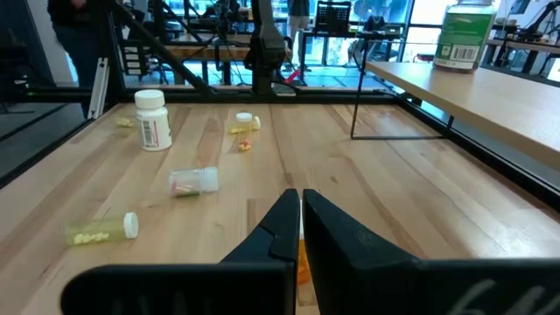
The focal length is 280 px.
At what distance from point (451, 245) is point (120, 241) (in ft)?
1.174

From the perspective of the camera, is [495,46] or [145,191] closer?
[145,191]

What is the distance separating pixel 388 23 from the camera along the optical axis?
4.084 metres

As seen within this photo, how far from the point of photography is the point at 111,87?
70.0 centimetres

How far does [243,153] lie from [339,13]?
12.940 feet

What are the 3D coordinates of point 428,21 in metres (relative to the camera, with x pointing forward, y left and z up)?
(4.026, -2.150, 1.904)

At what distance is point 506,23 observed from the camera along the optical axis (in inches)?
128.56

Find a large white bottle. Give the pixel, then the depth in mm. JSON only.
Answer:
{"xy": [152, 118], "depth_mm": 457}

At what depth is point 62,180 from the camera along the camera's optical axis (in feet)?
1.292

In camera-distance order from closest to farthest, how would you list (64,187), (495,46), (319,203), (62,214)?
1. (319,203)
2. (62,214)
3. (64,187)
4. (495,46)

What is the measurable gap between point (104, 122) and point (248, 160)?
1.151ft

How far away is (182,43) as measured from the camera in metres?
1.884

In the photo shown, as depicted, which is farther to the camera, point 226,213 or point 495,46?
point 495,46

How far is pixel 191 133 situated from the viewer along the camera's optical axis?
21.85 inches

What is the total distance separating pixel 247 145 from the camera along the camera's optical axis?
0.500 m

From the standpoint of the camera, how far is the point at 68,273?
0.847ft

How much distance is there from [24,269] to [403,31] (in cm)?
478.4

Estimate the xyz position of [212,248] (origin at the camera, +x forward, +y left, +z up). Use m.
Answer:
(0.293, 0.069, -0.099)
